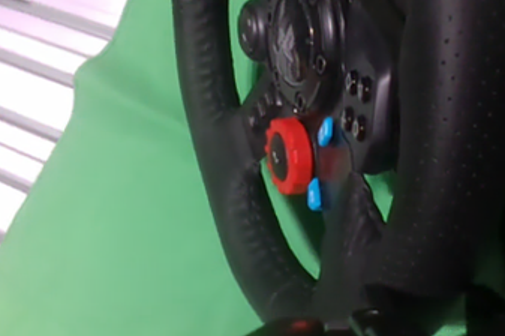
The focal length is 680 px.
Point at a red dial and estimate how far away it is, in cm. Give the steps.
Position in the image: (289, 140)
Endpoints: (289, 119), (289, 194)
Size in pixels = 194 - 119 = 75 px
Real size ~ 3.3 cm
Distance = focal length * real size / size in pixels = 680 * 3.3 / 75 = 29.9 cm
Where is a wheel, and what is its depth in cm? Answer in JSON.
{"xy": [435, 114], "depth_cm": 19.0}
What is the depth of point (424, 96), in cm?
19.2
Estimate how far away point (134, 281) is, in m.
0.493
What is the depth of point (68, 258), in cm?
51.4
